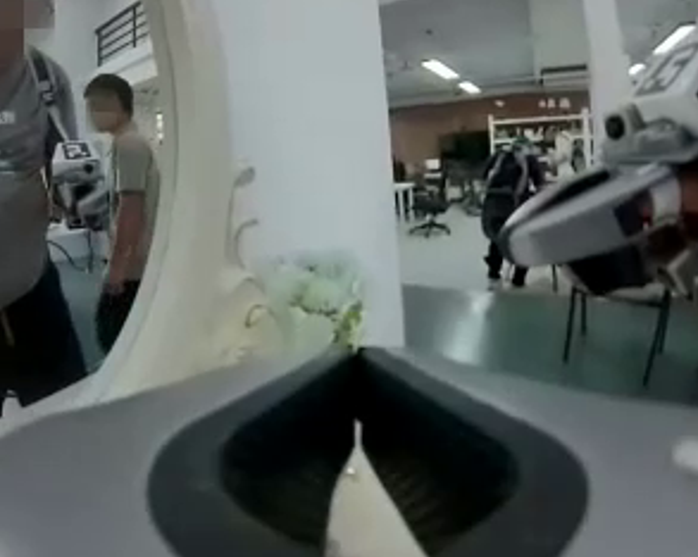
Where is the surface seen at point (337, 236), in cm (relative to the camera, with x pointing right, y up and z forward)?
(-2.2, 7.5, 65.9)

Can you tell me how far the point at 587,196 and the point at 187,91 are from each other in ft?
1.183

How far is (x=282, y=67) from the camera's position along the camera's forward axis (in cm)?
44.7

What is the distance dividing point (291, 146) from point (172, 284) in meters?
0.268

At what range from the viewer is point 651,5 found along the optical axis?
6.506 feet

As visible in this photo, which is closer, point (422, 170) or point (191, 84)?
point (191, 84)

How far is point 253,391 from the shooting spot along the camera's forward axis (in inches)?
3.52

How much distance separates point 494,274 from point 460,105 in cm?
233.3

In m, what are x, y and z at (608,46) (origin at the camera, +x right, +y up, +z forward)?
(1.706, 1.365, 1.667)

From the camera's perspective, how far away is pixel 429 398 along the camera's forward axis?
0.088 meters

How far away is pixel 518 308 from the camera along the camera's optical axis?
2686 millimetres

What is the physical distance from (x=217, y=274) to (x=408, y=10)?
3004mm

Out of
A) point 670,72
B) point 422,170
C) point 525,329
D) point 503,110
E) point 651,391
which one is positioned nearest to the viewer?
point 670,72

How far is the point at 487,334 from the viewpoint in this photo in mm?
2372

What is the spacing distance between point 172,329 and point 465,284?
3.148m

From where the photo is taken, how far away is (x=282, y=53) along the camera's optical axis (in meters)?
0.443

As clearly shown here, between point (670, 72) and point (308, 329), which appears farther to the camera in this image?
point (308, 329)

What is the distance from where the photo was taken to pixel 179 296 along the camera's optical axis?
0.349 meters

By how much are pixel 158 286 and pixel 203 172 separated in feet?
0.412

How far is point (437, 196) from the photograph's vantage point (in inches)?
184.04

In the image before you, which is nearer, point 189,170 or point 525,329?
point 189,170

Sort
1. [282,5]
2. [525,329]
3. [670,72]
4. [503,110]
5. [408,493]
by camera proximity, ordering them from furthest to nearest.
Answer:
1. [503,110]
2. [525,329]
3. [282,5]
4. [670,72]
5. [408,493]

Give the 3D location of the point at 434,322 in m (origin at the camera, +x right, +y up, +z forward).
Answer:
(0.604, -0.324, 2.596)
